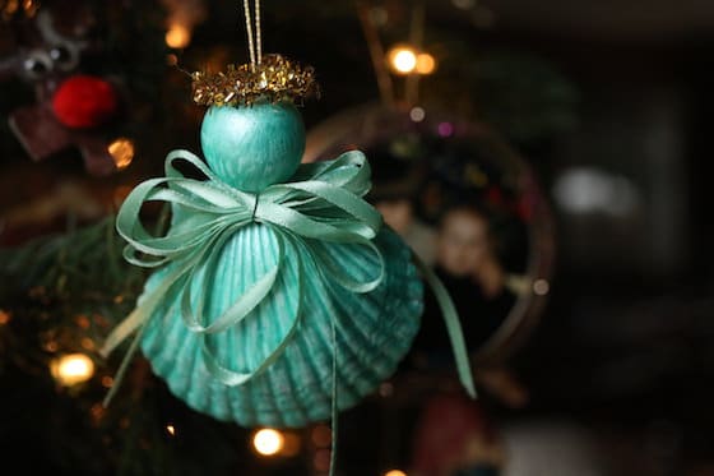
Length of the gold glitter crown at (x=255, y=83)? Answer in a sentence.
The longest side of the gold glitter crown at (x=255, y=83) is approximately 2.8 centimetres.
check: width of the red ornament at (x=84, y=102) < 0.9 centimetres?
no
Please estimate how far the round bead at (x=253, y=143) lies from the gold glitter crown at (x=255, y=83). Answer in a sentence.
The estimated distance from the gold glitter crown at (x=255, y=83) to the round bead at (x=253, y=143) is 1.4 centimetres.
